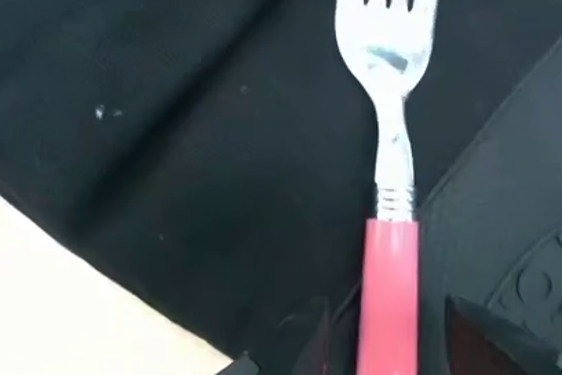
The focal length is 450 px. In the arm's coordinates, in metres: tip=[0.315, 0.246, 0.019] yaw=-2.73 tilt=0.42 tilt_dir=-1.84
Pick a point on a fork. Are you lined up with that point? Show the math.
Fork: at (386, 14)
Where the gripper would land: (385, 316)
Offset right in the image ≈ 0.003 m
Offset up in the image ≈ 0.079 m
Image right, in the arm's axes = (cos(yaw), sin(yaw)) = (cos(-2.73), sin(-2.73)) = (-0.916, -0.400)
Image up, in the arm's axes = (-sin(yaw), cos(yaw)) = (0.400, -0.916)
Move = offset right * image right + offset up * image up = 0.003 * (-0.916, -0.400) + 0.079 * (0.400, -0.916) = (0.029, -0.074) m
New position = tip + move = (0.315, 0.246) + (0.029, -0.074) = (0.344, 0.172) m
Length of the move = sqrt(0.029^2 + (-0.074)^2) = 0.079 m
Lined up (within 0.02 m)? 0.079 >= 0.02, so no
